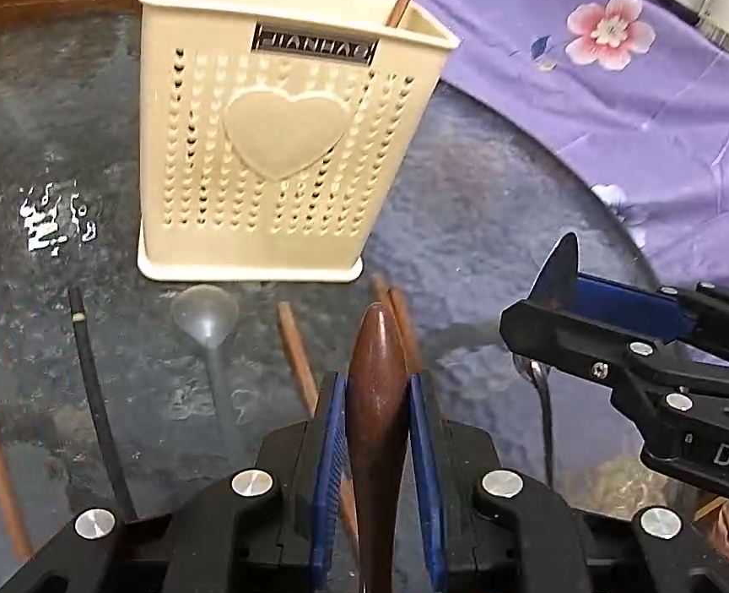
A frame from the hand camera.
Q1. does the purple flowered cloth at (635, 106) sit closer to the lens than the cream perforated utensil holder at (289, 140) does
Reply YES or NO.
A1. NO

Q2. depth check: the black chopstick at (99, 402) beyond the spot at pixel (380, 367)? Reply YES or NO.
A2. YES

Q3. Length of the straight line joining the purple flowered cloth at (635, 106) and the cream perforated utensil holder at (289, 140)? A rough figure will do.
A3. 679 millimetres

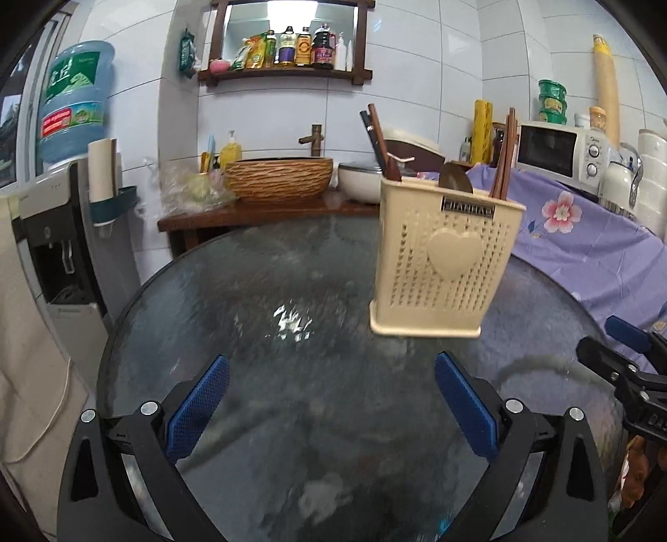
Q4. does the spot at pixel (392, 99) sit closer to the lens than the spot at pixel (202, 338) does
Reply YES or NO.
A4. NO

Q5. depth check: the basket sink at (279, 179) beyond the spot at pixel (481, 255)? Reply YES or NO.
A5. YES

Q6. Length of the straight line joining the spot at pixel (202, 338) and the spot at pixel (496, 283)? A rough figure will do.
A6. 314 millimetres

